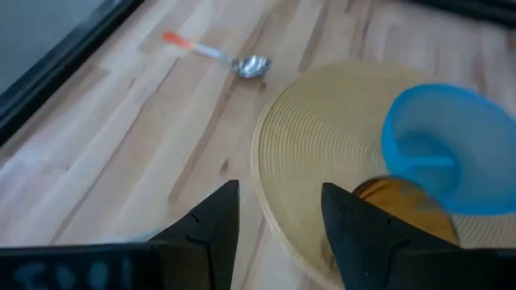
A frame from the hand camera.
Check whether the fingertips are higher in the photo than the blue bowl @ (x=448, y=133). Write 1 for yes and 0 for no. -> 0.
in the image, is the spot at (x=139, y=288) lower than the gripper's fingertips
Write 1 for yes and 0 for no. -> 1.
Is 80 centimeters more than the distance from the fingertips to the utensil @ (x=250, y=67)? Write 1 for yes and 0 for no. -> 1
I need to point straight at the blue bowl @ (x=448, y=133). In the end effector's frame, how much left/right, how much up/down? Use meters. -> Go 0.249 meters to the right and 0.048 meters down.
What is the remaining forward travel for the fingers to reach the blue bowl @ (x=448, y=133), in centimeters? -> Something like 24.7 centimeters.
